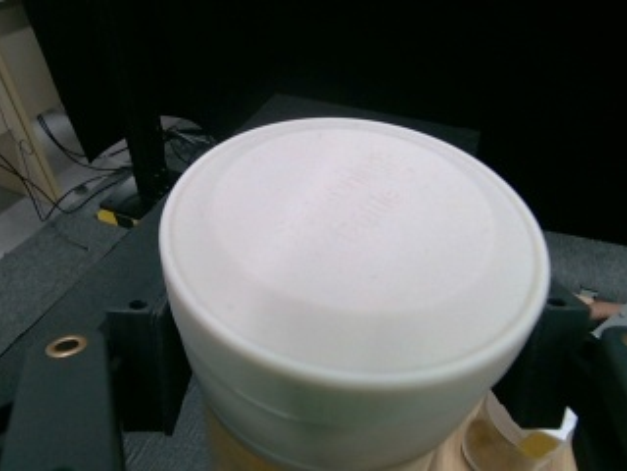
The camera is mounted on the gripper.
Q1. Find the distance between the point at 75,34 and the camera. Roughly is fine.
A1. 125 cm

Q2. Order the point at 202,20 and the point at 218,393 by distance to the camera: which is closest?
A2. the point at 218,393

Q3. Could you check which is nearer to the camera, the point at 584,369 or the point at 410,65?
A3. the point at 584,369

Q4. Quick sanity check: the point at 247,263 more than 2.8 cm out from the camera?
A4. yep

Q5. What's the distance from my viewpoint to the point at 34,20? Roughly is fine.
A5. 119 cm

